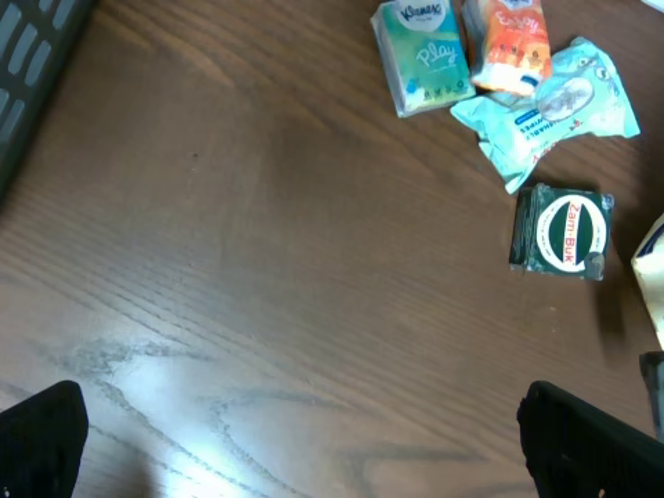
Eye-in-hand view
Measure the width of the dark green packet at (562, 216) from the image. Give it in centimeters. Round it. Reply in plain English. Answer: A gripper closing on the dark green packet at (562, 216) needs an opening of about 6 centimeters.
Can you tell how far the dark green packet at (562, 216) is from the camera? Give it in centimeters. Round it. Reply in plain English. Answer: From the viewpoint of this photo, the dark green packet at (562, 216) is 32 centimeters away.
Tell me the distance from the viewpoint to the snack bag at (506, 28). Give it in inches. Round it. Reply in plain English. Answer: In this image, the depth of the snack bag at (506, 28) is roughly 11 inches.
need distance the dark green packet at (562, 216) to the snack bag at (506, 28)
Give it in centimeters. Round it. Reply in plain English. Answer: distance from the dark green packet at (562, 216) to the snack bag at (506, 28) is roughly 14 centimeters
